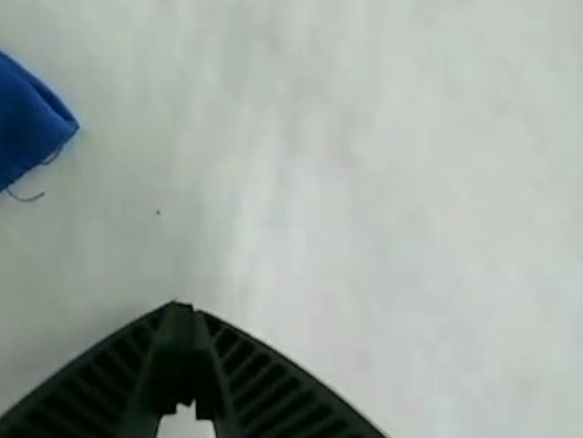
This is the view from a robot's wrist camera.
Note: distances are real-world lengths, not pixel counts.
line length the spot at (x=230, y=339) to the spot at (x=152, y=380) - 0.7 inches
farther from camera (the spot at (x=231, y=143) vs the spot at (x=152, y=380)) - The spot at (x=231, y=143)
the spot at (x=424, y=3) camera depth - 5.0 inches
direct distance the spot at (x=343, y=111)–the spot at (x=11, y=140) - 2.4 inches
